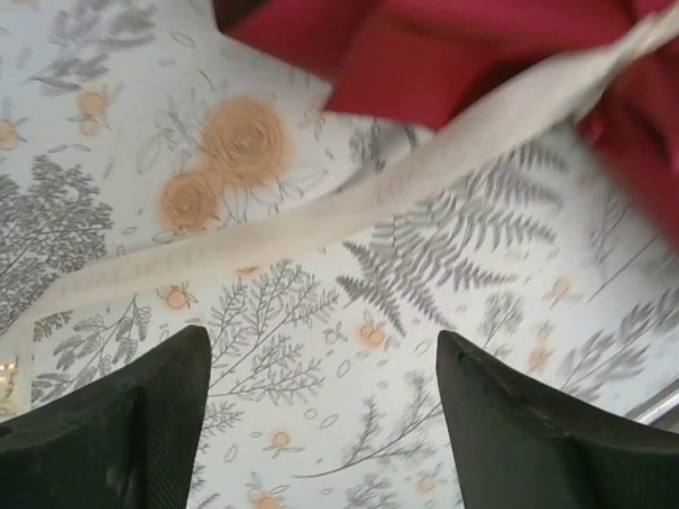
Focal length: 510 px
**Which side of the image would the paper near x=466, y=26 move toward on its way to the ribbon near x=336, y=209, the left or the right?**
left

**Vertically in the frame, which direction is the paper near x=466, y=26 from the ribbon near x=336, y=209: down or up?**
up

